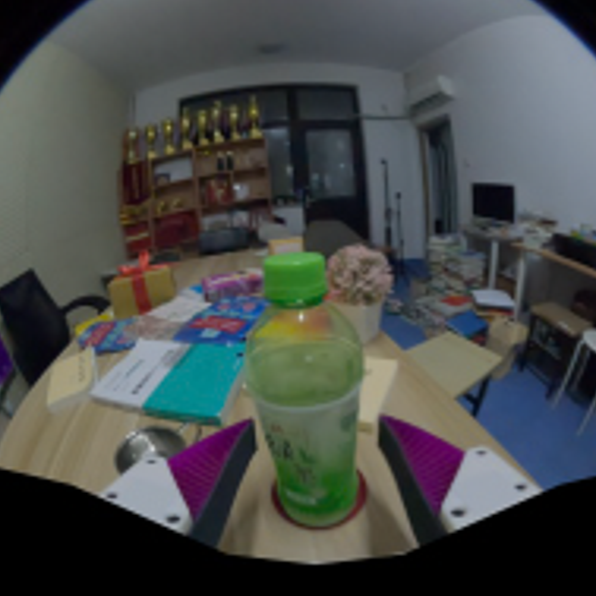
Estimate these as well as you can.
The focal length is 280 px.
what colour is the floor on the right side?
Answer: blue
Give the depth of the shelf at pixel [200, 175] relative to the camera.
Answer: 2.67 m
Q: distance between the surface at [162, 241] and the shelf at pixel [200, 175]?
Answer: 0.85 m
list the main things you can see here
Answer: bottle, books, gift box, flowers, trophies, chair, monitor, table
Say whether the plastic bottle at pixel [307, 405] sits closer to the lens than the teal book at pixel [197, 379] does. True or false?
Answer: true
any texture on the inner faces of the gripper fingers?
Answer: Yes, they have fine parallel ridges.
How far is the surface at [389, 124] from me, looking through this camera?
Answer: 2.96 m
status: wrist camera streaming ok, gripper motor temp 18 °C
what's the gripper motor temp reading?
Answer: 18 °C
